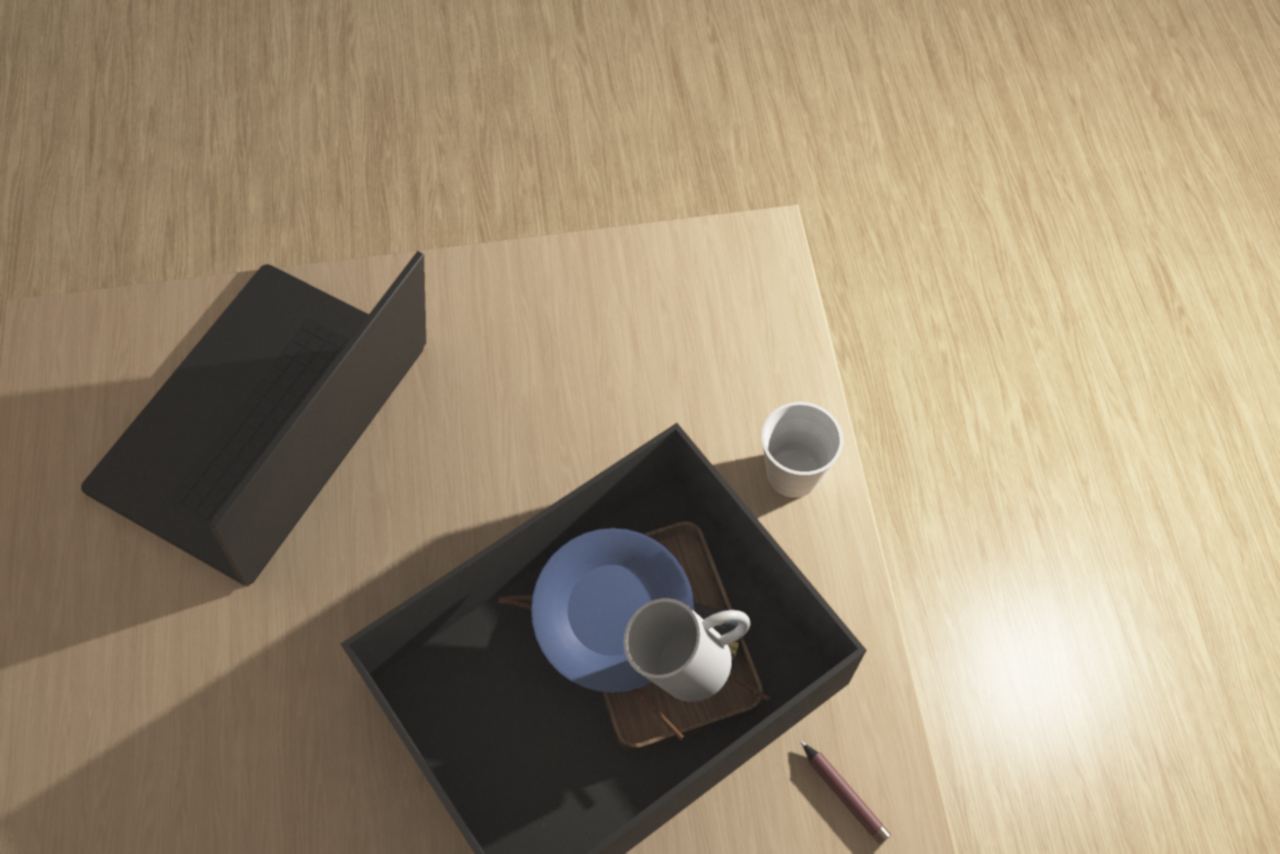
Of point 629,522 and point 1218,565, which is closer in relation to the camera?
point 629,522

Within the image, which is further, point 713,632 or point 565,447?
point 565,447

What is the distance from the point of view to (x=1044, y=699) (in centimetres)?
194.6

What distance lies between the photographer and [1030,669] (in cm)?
196.7

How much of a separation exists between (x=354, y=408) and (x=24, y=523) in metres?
0.39

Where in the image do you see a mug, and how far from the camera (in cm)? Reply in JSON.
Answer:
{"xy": [673, 643], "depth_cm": 125.2}

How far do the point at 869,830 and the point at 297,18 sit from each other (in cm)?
204.7

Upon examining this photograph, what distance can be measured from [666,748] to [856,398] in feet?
3.42

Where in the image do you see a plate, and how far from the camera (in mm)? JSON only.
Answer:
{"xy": [601, 603], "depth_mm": 1272}

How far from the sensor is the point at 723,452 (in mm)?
1424

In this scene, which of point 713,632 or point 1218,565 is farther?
point 1218,565

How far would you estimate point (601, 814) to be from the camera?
124.5cm

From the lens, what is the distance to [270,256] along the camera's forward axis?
232.2 cm

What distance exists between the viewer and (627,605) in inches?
50.12

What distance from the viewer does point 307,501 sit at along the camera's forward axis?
1.38 metres

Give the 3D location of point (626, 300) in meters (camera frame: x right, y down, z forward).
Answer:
(-0.016, -0.151, 1.516)

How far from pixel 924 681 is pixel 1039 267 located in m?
0.82

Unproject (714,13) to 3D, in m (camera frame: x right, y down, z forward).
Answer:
(0.152, -0.844, 2.584)

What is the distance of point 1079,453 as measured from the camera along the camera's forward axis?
7.000ft
